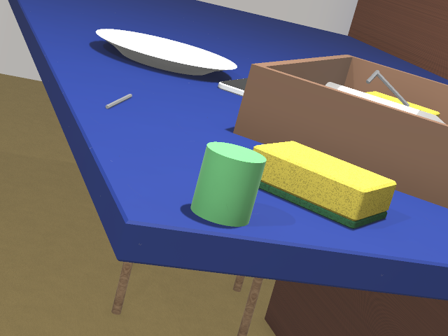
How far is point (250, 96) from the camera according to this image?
895 mm

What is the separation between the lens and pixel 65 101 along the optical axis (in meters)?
0.87

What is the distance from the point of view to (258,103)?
893 millimetres

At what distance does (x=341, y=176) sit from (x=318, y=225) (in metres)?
0.05

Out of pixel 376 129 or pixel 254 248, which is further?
pixel 376 129

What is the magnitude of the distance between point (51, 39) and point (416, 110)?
0.50 meters

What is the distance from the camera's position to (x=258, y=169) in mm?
613

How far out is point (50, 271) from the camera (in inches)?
107.15

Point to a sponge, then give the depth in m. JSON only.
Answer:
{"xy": [325, 184], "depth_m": 0.696}

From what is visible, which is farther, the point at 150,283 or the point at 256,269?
the point at 150,283

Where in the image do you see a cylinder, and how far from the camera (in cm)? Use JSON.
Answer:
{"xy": [227, 184], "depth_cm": 60.8}

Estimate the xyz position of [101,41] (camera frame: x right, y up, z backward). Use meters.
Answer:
(-0.178, 0.184, -1.267)

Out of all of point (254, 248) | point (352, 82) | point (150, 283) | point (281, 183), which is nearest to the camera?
point (254, 248)

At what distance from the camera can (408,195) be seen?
84.3cm

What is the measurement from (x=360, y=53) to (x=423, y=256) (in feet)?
4.92

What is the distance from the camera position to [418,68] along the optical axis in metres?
2.12

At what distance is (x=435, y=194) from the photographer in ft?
2.74

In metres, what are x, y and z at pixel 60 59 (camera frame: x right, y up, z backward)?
(-0.198, 0.131, -1.052)

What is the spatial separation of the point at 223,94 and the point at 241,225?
0.51 metres
